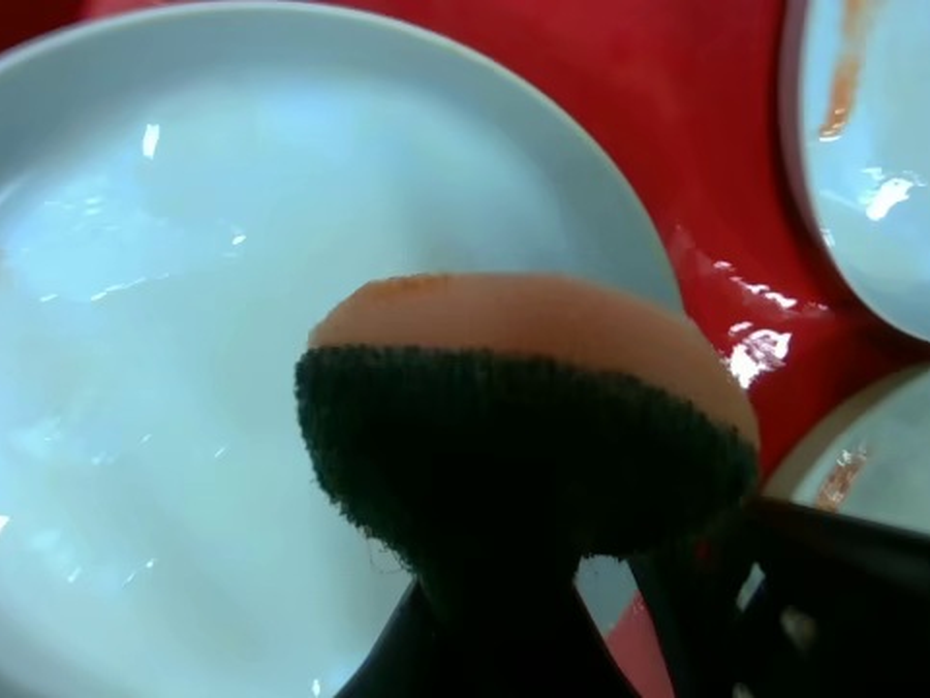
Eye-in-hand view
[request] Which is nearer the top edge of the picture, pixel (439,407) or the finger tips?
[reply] Pixel (439,407) is closer to the top edge than the finger tips.
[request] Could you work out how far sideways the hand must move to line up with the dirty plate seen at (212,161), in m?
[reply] About 0.063 metres to the left.
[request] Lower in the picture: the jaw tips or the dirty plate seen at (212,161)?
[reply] In the picture, the jaw tips appear lower than the dirty plate seen at (212,161).
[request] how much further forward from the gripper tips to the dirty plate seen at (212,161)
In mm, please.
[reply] 73 millimetres in the pointing direction.
